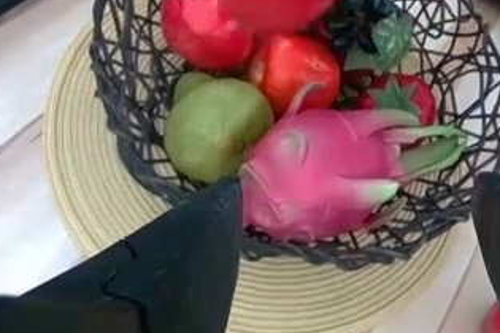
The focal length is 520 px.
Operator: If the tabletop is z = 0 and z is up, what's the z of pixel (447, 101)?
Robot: ~0.049 meters
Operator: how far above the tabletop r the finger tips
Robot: ~0.296 meters
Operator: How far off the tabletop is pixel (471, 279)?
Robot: ~0.000 meters
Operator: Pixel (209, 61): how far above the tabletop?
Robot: ~0.065 meters
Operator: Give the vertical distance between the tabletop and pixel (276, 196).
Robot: ~0.100 meters
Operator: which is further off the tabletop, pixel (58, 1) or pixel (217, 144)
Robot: pixel (217, 144)
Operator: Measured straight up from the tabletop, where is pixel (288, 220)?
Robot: ~0.094 meters
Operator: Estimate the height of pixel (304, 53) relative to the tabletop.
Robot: ~0.081 meters
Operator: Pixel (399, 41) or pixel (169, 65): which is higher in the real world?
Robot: pixel (399, 41)
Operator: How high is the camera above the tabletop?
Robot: ~0.393 meters
